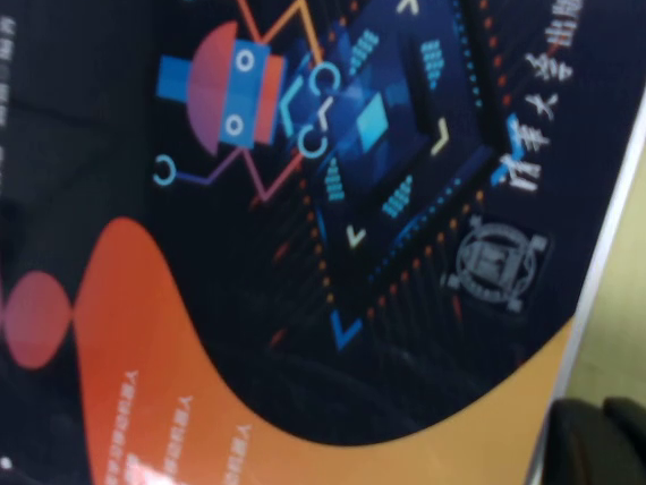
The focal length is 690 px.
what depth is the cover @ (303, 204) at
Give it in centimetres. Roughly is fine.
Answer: about 14 centimetres
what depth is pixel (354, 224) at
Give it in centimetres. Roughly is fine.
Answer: about 14 centimetres
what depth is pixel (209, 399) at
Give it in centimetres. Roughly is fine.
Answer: about 16 centimetres
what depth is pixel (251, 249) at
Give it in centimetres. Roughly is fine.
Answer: about 15 centimetres
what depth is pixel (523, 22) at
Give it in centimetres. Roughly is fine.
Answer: about 12 centimetres
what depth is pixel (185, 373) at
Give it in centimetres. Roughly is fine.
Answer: about 16 centimetres
